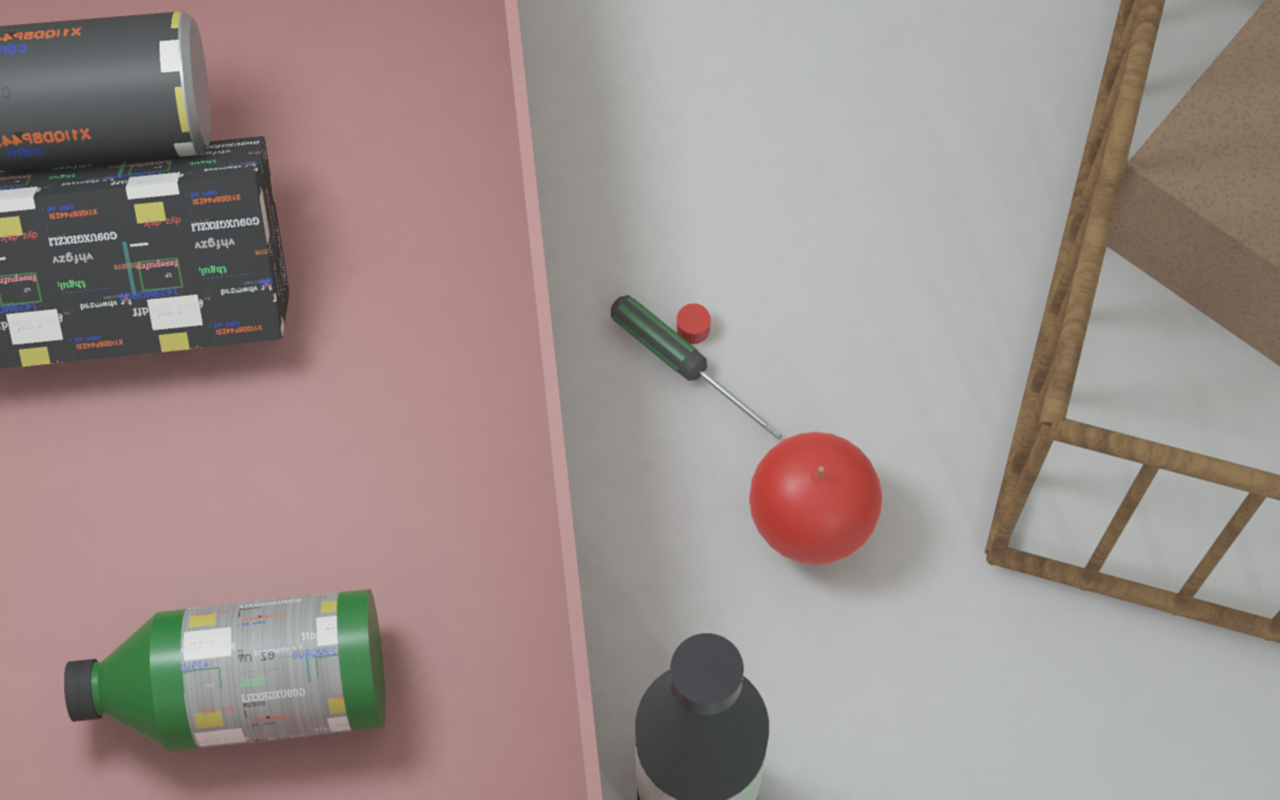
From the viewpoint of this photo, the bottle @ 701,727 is 92.2 cm away.
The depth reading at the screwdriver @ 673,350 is 118.4 cm.
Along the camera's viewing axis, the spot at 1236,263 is 114.8 cm out.
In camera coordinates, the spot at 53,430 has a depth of 118.3 cm.
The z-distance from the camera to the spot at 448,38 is 127.7 cm.
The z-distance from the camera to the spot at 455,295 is 121.3 cm.
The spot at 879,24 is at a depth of 128.3 cm.
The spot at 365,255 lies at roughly 122.3 cm from the camera.
